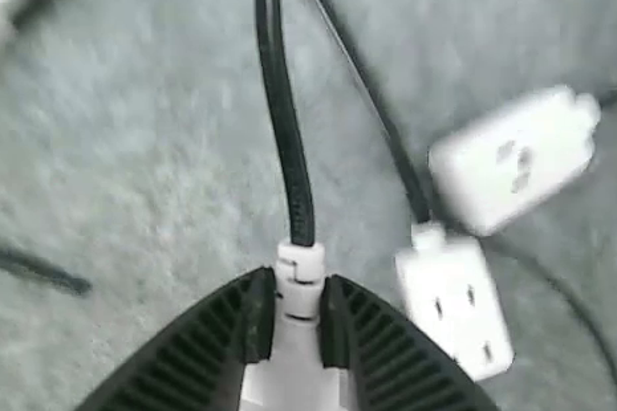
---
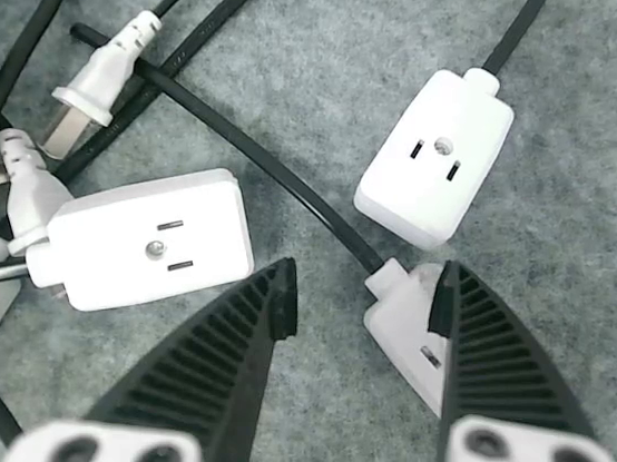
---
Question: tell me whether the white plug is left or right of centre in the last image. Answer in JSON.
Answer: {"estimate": "right"}

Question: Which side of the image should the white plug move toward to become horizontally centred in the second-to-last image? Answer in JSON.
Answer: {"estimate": "left"}

